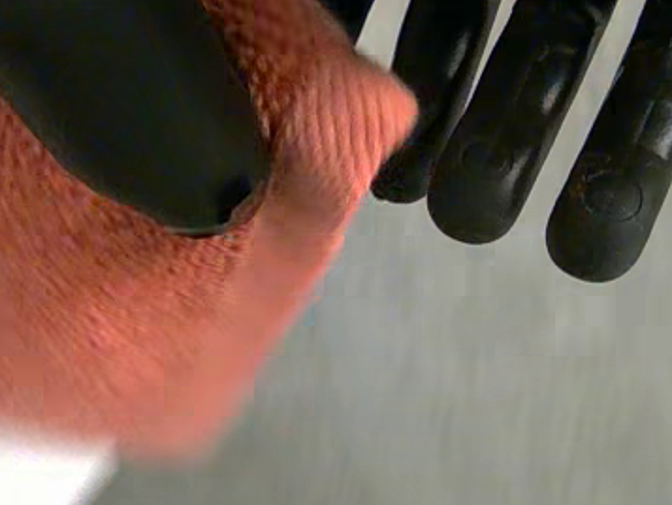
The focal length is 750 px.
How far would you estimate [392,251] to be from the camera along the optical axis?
2.117ft

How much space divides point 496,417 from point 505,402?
0.019m

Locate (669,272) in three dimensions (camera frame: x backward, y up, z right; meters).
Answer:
(-0.583, -0.016, 0.268)

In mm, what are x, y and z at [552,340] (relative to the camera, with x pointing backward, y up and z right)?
(-635, -76, 188)

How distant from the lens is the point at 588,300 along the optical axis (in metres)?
0.611

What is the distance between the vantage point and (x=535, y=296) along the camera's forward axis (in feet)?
2.045

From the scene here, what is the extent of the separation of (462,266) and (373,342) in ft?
0.376

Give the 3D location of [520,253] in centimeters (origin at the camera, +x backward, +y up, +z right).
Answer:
(-61.3, -0.1, 15.4)

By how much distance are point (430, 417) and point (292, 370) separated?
140 mm

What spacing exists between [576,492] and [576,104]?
0.366m

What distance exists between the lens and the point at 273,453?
773 millimetres

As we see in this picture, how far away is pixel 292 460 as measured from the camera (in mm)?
769

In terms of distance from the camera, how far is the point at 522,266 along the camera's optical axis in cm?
61.7

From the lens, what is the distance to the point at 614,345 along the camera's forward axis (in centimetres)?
62.0

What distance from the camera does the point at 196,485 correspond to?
0.823 m

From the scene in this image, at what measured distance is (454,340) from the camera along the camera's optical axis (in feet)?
2.170
